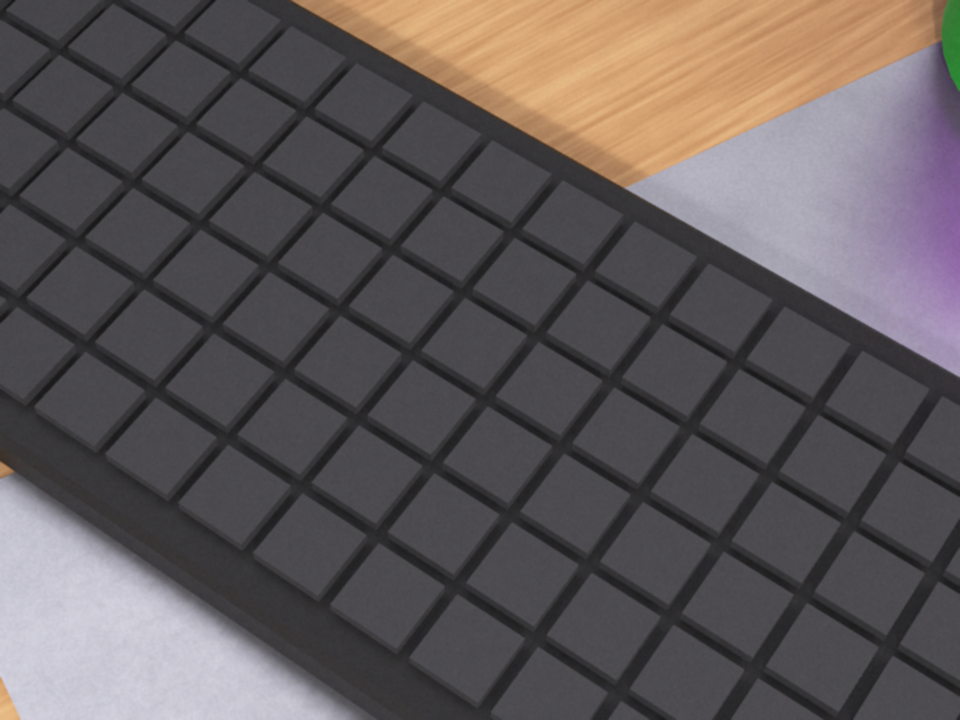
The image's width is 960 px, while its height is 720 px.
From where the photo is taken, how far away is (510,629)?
1.198ft

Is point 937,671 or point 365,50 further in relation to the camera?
point 365,50

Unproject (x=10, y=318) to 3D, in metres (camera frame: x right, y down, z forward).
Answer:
(-0.099, -0.009, 0.398)

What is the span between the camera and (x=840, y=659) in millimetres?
363

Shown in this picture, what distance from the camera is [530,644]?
0.37 metres

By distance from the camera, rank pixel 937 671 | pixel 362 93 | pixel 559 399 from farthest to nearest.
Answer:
pixel 362 93, pixel 559 399, pixel 937 671

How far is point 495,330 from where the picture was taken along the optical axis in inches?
15.72

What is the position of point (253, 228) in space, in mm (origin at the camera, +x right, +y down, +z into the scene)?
(-49, -29, 411)

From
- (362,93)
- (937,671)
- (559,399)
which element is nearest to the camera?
(937,671)

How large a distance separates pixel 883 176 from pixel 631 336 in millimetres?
85

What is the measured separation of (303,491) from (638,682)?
0.256ft

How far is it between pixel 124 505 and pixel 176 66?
11.1 centimetres

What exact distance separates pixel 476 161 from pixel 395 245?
0.03m

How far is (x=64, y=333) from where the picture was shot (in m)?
0.40

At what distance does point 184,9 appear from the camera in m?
0.44

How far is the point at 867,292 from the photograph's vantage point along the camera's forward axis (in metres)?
0.43

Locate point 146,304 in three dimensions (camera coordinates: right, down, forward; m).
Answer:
(-0.071, -0.012, 0.401)

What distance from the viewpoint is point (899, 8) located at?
1.542ft

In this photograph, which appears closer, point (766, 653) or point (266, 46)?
point (766, 653)

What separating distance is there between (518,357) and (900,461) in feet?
0.27

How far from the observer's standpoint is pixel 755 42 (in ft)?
1.52

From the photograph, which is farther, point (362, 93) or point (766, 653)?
point (362, 93)

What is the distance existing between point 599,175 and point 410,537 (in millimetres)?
101
